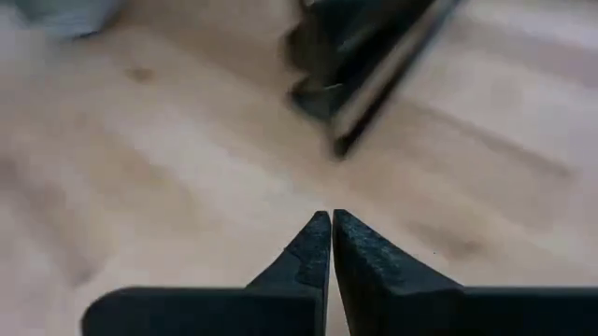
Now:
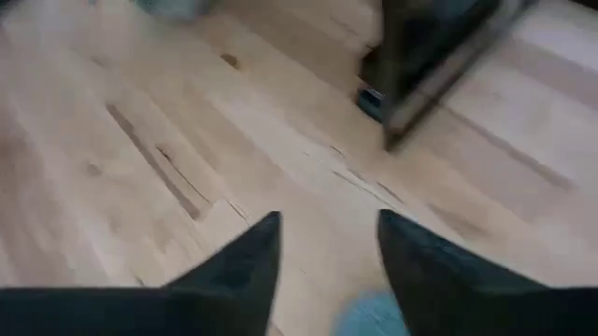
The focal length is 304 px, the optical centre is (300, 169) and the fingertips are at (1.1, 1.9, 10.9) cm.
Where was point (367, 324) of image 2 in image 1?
out of view
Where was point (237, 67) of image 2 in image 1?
[146, 82]
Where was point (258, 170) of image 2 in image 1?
[170, 204]
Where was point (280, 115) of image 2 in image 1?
[201, 130]
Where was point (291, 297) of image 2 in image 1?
out of view
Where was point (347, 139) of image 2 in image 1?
[283, 149]
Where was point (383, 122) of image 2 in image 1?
[326, 122]
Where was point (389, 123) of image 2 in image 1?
[333, 122]
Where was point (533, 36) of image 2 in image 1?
[488, 13]
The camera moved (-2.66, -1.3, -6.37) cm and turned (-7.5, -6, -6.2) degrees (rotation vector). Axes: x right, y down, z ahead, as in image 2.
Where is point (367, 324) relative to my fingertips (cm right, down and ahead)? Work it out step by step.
In image 1: out of view, so can't triangulate
Depth by eye ≈ 20.8 cm
Right of the camera = (x − centre x) × depth / focal length = (367 − 300) × 20.8 / 304 = 4.6 cm
Down from the camera = (y − centre y) × depth / focal length = (324 − 169) × 20.8 / 304 = 10.6 cm
Offset = (right, down, depth) − fingertips = (4.6, 10.6, 20.8) − (1.1, 1.9, 10.9) = (3.5, 8.7, 9.9) cm
Is that point where the fingertips would close? no
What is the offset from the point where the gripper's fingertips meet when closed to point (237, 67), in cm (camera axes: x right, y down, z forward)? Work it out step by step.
In image 1: (146, 82)
Lens distortion: small
Without the rotation = (146, 82) rotated by (7.5, 6, 6.2) degrees = (190, 27)
Shift in x = 190 − 237 = -47 px
Pixels from centre = 190 − 300 = -110 px
Depth = (focal length × move right − pixels from centre × move ahead) / shift = (304 × (-2.66) − (-110) × (-6.37)) / (-47) = (-808.64 − 700.7) / (-47) = -1509.34 / (-47) = 32.1 cm
Right of the camera = (x − centre x) × depth / focal length = (237 − 300) × 32.1 / 304 = -6.7 cm
Down from the camera = (y − centre y) × depth / focal length = (67 − 169) × 32.1 / 304 = -10.8 cm
Offset = (right, down, depth) − fingertips = (-6.7, -10.8, 32.1) − (1.1, 1.9, 10.9) = (-7.8, -12.7, 21.2) cm
Is that point where the fingertips would close? no
